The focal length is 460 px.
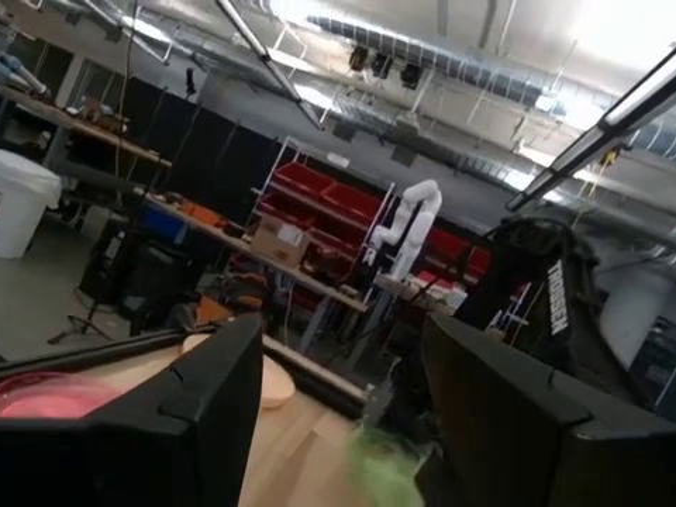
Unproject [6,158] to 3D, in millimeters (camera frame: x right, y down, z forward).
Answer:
(-2216, -636, 2895)

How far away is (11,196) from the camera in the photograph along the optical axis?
2864 millimetres

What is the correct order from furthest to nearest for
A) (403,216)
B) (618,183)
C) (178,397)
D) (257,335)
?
(618,183) → (403,216) → (257,335) → (178,397)

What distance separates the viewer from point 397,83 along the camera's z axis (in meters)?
4.372

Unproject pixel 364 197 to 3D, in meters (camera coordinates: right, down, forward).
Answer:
(0.259, -0.569, 4.708)

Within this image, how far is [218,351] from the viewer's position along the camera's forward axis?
0.081 meters

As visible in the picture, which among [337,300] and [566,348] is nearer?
[566,348]

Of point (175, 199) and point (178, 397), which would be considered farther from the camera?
point (175, 199)

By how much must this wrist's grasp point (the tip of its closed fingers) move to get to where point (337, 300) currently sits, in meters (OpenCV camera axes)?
(-0.012, 0.286, 2.853)

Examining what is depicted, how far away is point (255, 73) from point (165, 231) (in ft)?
7.851

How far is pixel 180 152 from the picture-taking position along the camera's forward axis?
4319 millimetres

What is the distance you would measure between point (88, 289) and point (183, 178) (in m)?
1.610

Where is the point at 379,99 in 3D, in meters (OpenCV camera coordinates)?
(0.402, -1.517, 4.530)

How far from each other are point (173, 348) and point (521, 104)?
11.903 feet

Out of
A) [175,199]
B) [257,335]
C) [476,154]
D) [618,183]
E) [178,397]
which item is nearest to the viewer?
[178,397]

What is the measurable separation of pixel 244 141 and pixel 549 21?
277.8cm

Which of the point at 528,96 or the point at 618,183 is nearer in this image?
the point at 528,96

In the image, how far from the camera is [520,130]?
416.7 cm

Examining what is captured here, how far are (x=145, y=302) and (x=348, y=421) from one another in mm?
2610

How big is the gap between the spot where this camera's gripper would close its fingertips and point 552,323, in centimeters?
43.2

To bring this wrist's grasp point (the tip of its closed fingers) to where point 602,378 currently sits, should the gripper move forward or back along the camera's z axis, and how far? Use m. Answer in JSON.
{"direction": "forward", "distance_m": 0.314}

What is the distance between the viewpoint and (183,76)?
4.931 metres

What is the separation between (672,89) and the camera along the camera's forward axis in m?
1.972

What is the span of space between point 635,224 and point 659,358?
1634 millimetres

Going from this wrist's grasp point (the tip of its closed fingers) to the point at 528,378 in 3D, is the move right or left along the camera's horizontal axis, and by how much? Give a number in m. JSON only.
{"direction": "right", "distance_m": 0.027}

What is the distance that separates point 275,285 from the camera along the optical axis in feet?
10.904

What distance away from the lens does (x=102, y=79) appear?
4.095 meters
